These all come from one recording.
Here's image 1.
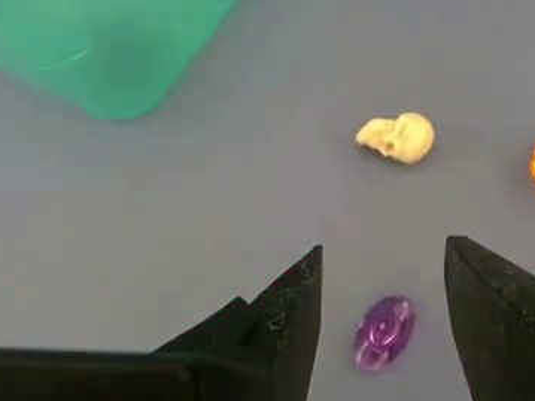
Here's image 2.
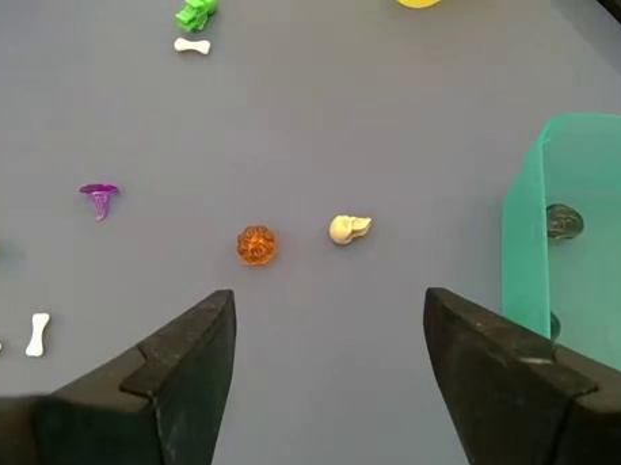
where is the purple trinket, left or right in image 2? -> Left
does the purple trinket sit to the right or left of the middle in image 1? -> Right
